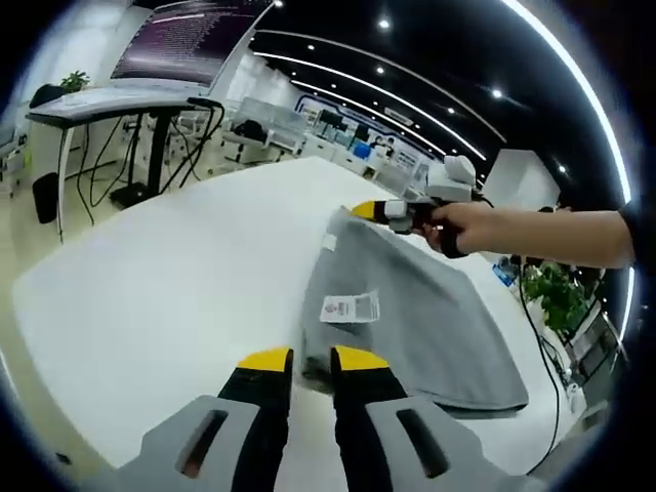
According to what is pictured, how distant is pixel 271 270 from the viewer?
0.206 meters

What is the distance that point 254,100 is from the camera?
85.77 inches

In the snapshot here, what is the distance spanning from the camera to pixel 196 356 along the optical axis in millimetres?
107

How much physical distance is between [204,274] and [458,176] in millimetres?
323

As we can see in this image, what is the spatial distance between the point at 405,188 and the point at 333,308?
2.839 metres

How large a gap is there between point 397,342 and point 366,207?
21.0 centimetres

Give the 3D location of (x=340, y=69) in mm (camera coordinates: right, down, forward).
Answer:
(467, -4238, 3787)

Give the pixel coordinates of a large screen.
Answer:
[174,42]

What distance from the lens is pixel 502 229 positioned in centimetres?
18.3

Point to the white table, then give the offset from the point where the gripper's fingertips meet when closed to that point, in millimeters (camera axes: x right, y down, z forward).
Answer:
(153,277), offset (-128, -29, 8)

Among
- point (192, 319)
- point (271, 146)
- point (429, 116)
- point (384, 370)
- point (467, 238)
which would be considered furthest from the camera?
point (429, 116)

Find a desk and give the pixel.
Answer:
(104, 103)

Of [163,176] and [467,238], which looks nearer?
[467,238]

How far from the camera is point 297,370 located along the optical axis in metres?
0.132

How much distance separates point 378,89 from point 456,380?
5597 mm

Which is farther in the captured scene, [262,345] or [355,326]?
[355,326]

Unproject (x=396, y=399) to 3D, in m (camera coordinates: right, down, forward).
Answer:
(0.027, 0.054, 0.062)

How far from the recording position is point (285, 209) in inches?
13.21

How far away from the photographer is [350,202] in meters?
0.544

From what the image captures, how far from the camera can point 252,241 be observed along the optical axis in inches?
9.07

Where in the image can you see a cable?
[542,353]

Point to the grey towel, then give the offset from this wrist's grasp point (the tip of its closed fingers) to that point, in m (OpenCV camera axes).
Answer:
[410,319], offset (0.108, 0.032, 0.108)
